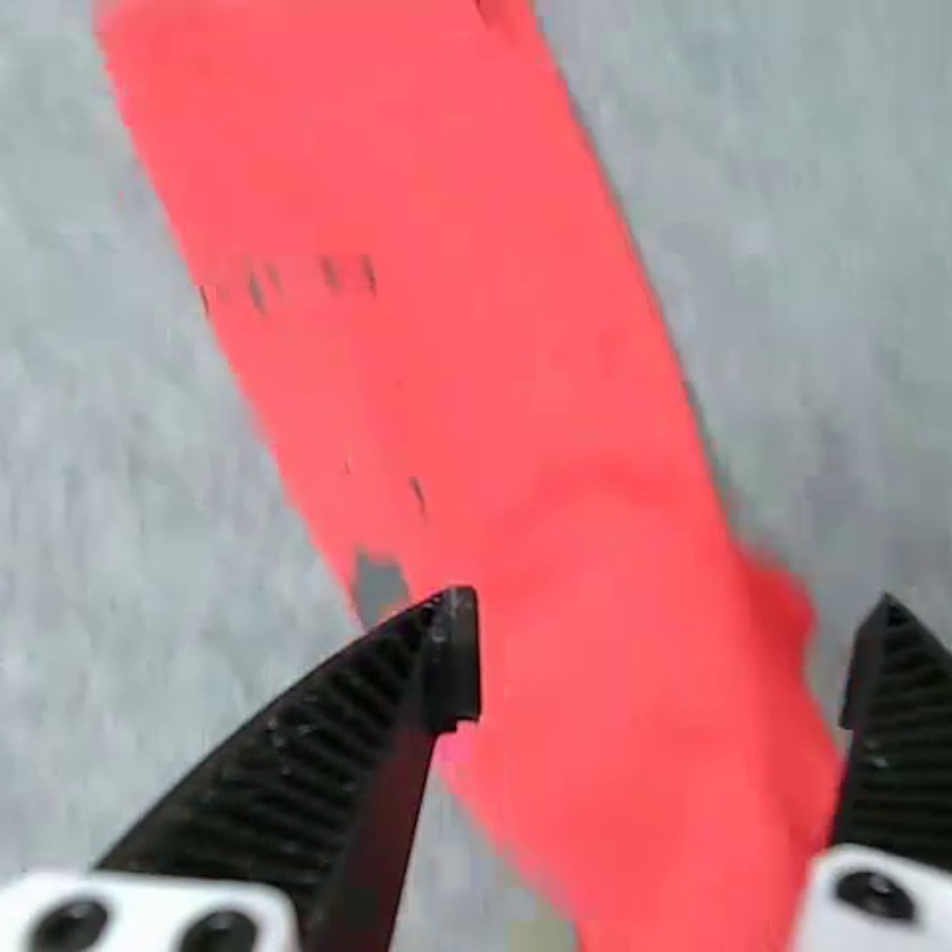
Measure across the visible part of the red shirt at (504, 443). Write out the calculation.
Real span ≈ 13.0 cm
Edge pixels: (312, 534), (677, 363)
Span in the image = √((677 - 312)² + (534 - 363)²) = 403 px
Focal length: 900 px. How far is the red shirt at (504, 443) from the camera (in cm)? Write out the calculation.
Depth = focal length · real span / span in the image = 900 · 13.0 / 403 = 29.0 cm
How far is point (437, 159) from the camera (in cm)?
29.8
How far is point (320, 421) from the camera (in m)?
0.289
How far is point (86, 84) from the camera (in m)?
0.299
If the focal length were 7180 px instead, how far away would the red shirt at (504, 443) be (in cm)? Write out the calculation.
Depth = focal length · real span / span in the image = 7180 · 13.0 / 403 = 231.6 cm
